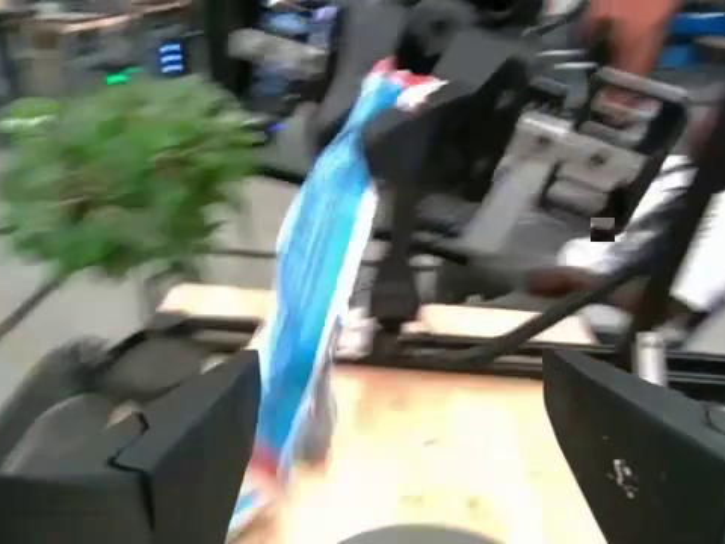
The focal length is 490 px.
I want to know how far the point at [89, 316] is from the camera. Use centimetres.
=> Maybe 221.2 cm.
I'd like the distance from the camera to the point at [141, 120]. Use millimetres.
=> 395 mm from the camera.
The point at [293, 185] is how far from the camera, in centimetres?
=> 112.9 cm.
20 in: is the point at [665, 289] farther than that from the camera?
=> Yep.
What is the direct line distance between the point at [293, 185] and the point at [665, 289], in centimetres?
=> 76.7 cm or so.
